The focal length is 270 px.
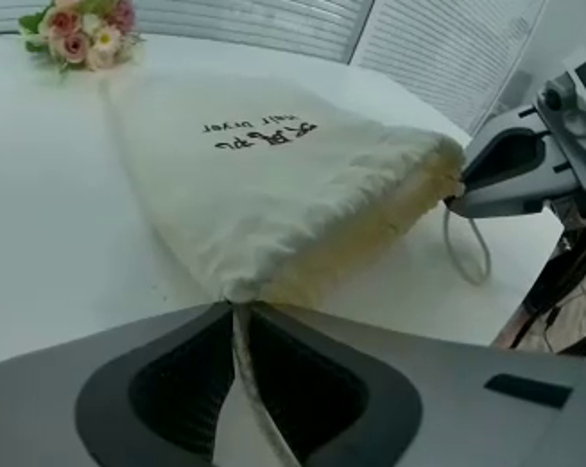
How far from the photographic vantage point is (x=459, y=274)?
0.223 m

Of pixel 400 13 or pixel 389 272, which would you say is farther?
pixel 400 13

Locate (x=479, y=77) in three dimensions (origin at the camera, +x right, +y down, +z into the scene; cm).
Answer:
(87.6, -63.9, 100.3)

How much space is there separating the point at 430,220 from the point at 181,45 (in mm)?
451

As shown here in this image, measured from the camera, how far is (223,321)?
0.331ft

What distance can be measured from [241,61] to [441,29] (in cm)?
75.5

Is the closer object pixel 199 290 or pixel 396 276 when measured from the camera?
pixel 199 290

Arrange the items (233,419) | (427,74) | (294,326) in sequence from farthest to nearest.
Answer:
(427,74)
(233,419)
(294,326)

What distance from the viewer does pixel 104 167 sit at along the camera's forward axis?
156 mm

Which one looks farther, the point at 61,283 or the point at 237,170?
the point at 237,170

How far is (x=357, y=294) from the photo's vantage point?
0.568ft

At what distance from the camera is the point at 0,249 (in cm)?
9.5

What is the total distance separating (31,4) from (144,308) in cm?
55.9

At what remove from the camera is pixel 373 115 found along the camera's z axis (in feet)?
1.334

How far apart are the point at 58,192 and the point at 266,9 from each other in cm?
55.8

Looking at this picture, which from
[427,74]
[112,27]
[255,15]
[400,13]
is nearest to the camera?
[112,27]

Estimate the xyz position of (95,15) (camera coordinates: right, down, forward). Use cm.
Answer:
(-20.5, -22.6, 17.5)

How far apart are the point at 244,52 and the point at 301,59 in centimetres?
15.5

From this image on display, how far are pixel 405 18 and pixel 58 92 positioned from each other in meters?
0.846

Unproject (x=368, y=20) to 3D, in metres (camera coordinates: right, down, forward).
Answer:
(0.216, -0.520, 0.549)

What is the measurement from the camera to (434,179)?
19.0 centimetres

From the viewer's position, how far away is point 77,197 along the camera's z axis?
0.439 ft

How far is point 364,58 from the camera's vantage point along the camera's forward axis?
2.123 ft
